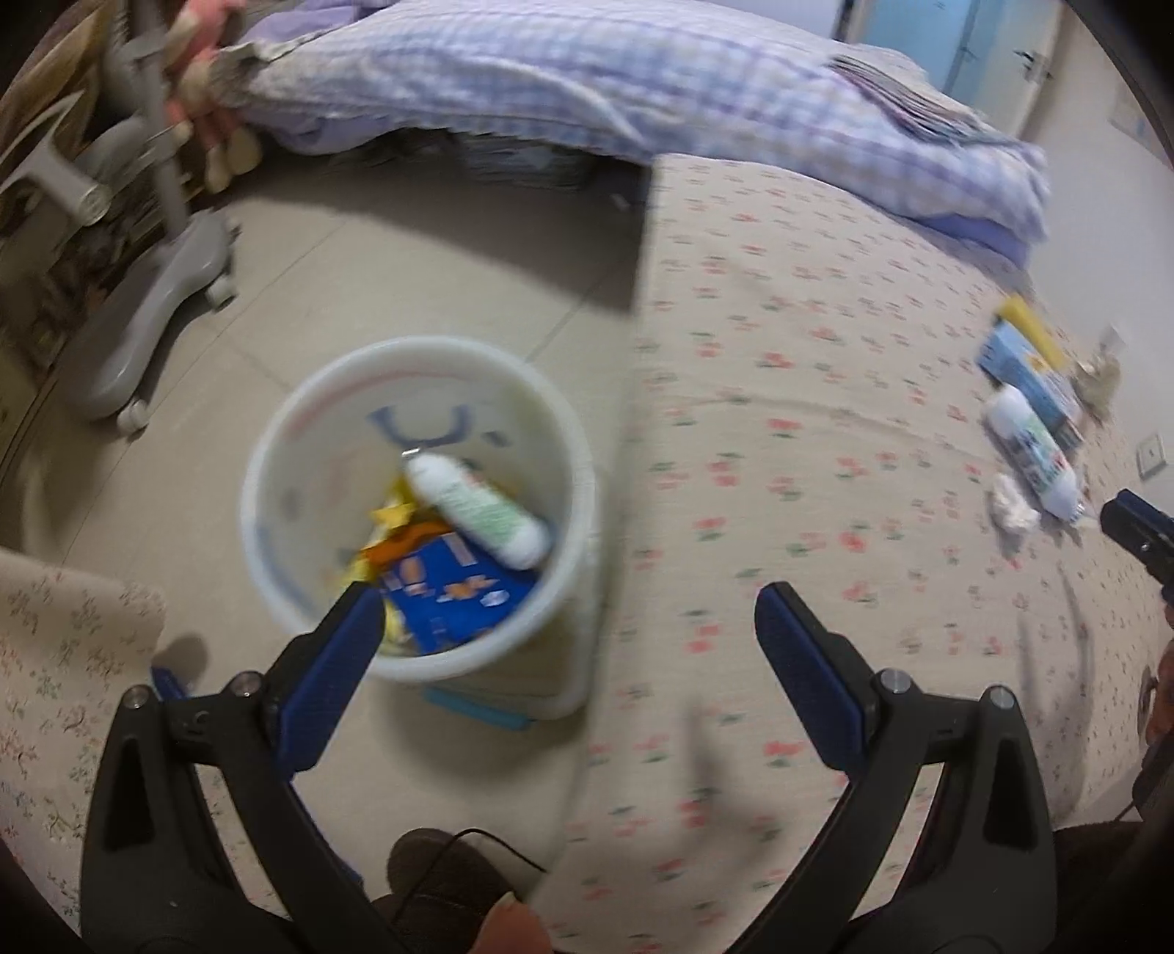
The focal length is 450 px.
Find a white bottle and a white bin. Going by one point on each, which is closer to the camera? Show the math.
White bottle: pixel (442, 481), depth ~ 29.5 cm
White bin: pixel (323, 465), depth ~ 26.3 cm
Compare the depths: 26.3 < 29.5
Closer: white bin
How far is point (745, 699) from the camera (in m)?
0.16
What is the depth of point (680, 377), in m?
0.23
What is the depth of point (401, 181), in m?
0.87
